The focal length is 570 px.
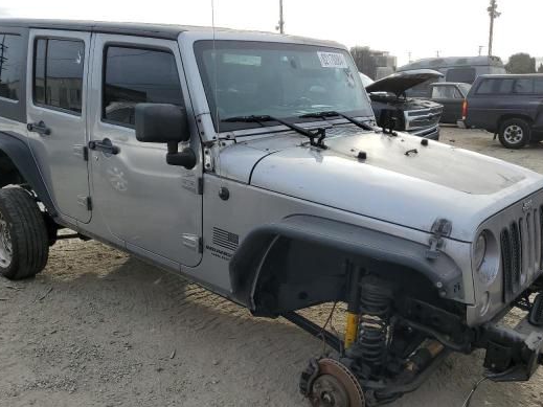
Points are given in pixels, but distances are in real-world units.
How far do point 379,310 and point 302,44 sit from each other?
6.86ft

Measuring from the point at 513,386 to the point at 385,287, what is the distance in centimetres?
136

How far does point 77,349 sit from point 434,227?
2.57 metres

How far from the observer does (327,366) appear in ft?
9.43

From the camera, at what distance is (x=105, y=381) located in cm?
342

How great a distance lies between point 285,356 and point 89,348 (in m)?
1.31

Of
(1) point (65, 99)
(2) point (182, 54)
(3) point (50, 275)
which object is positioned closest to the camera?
(2) point (182, 54)

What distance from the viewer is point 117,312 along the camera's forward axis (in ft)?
14.2

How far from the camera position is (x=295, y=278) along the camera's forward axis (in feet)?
10.2

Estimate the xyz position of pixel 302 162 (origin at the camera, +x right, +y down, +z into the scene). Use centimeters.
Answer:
(16, -21, 296)

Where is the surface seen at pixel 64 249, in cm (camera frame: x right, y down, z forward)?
(-206, 46, 569)

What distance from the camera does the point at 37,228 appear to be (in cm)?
454

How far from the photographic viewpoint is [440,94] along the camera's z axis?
17543 millimetres

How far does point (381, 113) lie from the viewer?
4070mm

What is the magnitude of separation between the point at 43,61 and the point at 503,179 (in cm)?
338

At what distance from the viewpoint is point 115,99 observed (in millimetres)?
3756

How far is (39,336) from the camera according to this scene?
3.96m

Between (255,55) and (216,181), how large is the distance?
954 mm

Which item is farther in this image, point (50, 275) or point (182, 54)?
point (50, 275)

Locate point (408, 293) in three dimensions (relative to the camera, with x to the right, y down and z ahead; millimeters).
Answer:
(670, 440, 2746)

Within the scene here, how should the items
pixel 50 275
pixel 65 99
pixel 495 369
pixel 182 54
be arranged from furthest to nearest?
pixel 50 275 > pixel 65 99 > pixel 182 54 > pixel 495 369

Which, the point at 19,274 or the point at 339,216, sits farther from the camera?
the point at 19,274

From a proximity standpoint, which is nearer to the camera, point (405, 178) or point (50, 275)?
point (405, 178)
